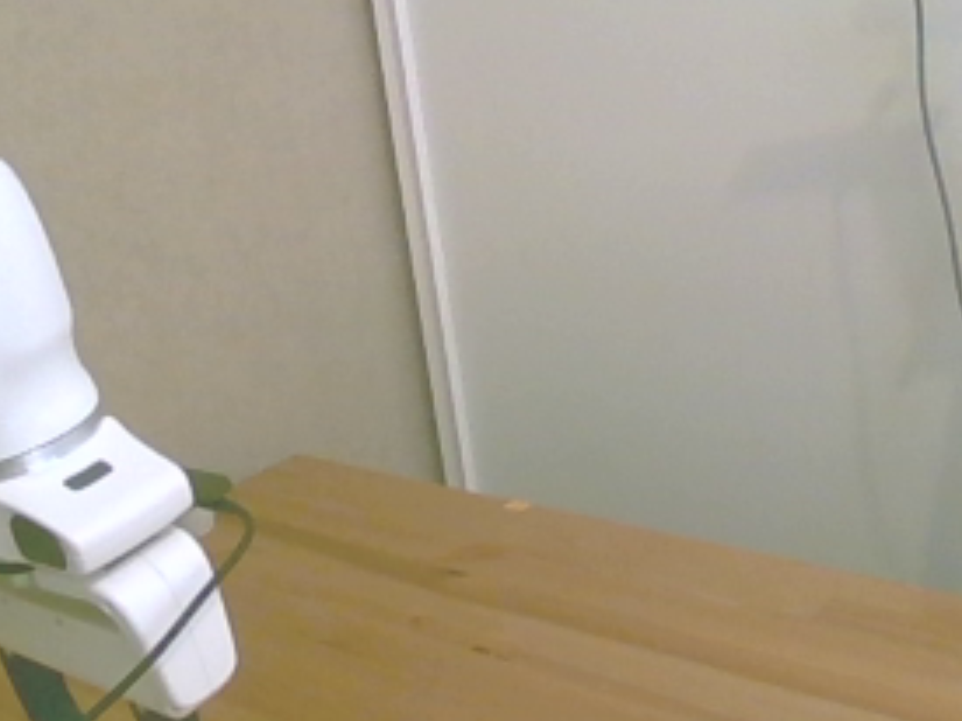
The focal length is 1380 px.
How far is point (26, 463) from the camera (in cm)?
59.7
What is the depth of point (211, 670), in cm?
60.7
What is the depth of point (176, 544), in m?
0.604
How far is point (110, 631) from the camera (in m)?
0.612
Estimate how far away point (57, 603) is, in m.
0.636
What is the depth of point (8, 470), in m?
0.595
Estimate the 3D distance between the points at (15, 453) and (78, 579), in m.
0.061
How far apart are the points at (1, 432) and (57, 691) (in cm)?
18.8
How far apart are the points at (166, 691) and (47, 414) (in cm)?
13.1
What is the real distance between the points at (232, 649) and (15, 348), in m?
0.164
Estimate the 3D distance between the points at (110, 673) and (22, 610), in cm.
6.4
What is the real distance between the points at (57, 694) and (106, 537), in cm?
18.1
